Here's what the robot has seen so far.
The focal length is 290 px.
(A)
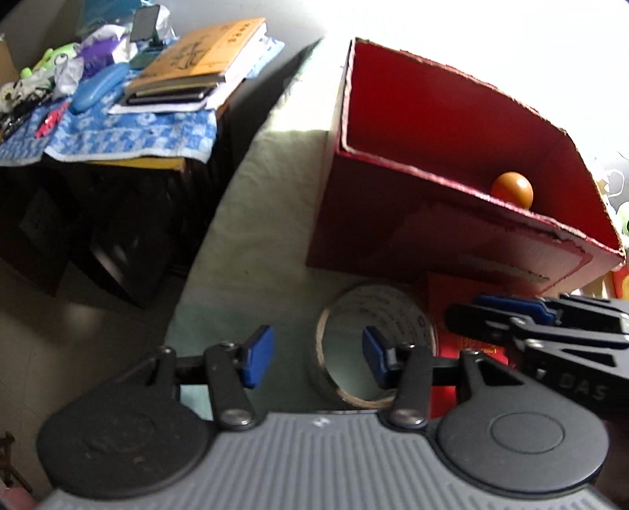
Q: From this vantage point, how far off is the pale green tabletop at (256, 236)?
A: 26.0 cm.
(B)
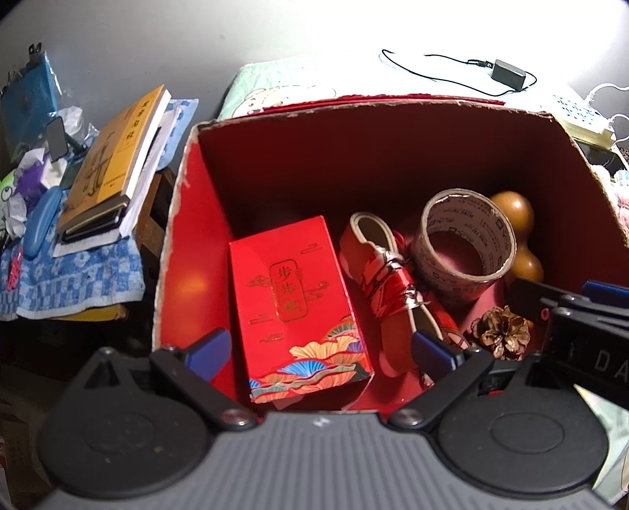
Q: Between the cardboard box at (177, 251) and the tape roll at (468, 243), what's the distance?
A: 25.1 cm.
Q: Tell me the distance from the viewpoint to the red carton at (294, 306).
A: 20.4 cm.
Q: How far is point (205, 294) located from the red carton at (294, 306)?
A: 6.3 cm.
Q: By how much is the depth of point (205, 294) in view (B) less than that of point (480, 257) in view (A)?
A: 2.8 cm.
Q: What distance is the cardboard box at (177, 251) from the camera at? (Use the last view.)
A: 14.1 cm.
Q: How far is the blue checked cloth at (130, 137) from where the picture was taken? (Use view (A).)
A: 30.8 cm.
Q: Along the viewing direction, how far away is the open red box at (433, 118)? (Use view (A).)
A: 29.0 cm.
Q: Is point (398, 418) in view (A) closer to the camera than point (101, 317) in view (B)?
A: Yes.
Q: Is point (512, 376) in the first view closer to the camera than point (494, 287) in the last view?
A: Yes.
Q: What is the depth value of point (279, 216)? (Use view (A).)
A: 27.3 cm.
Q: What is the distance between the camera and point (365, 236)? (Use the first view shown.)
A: 19.9 cm.
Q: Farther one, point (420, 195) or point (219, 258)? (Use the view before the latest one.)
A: Point (219, 258).
